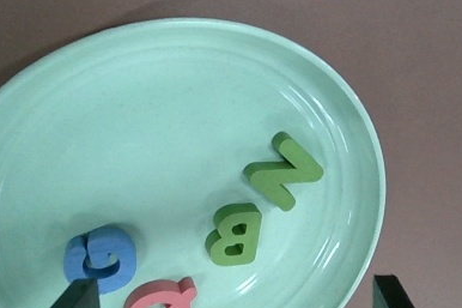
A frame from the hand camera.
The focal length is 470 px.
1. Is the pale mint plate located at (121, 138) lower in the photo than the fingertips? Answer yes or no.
No.
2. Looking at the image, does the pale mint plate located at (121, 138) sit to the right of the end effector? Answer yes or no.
No.
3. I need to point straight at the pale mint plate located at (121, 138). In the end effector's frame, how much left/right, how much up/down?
5.2 centimetres left / 4.5 centimetres up.
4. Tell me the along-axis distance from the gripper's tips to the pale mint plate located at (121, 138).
4.2 centimetres.
